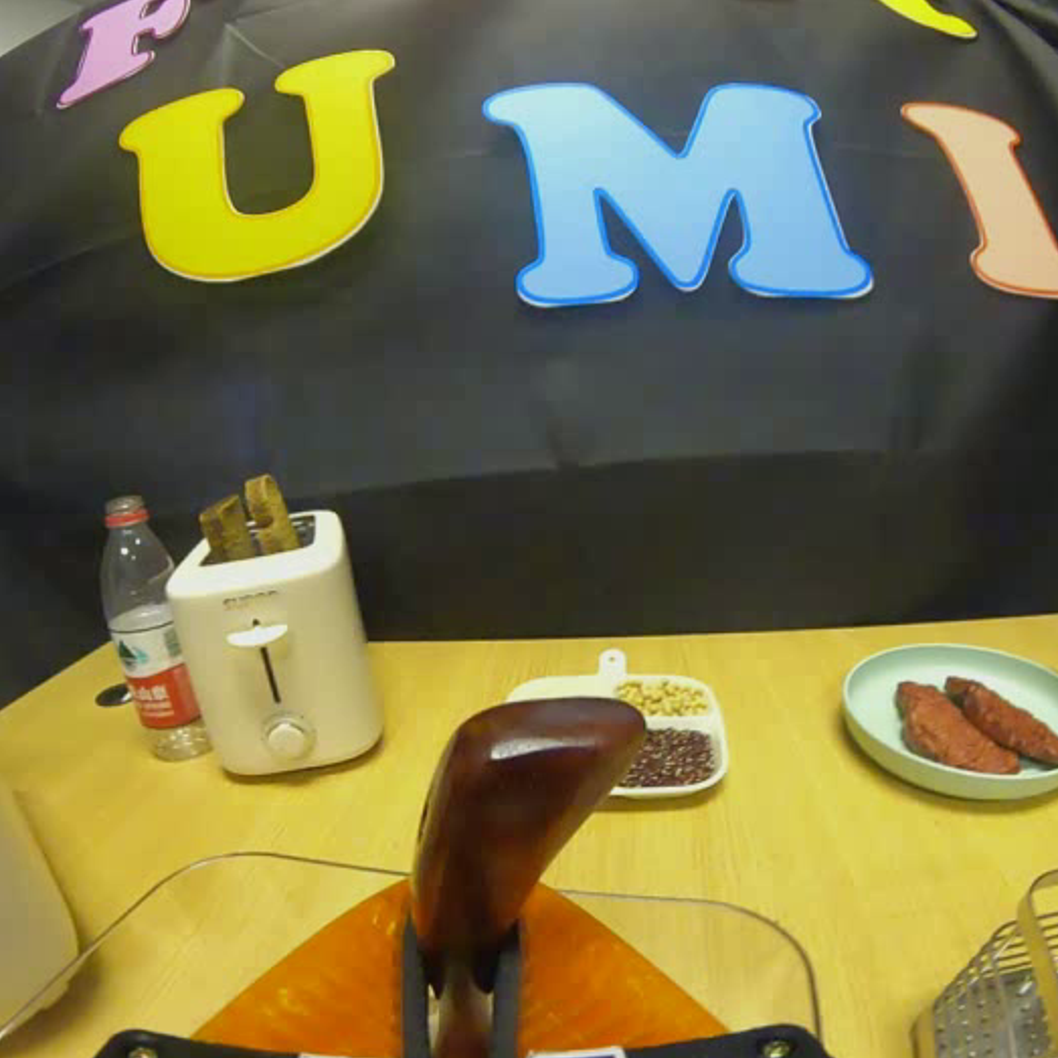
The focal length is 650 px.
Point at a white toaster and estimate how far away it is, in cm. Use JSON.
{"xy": [263, 611], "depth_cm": 39.8}
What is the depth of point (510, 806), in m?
0.084
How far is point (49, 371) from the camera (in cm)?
63.3
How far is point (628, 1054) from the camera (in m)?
0.065
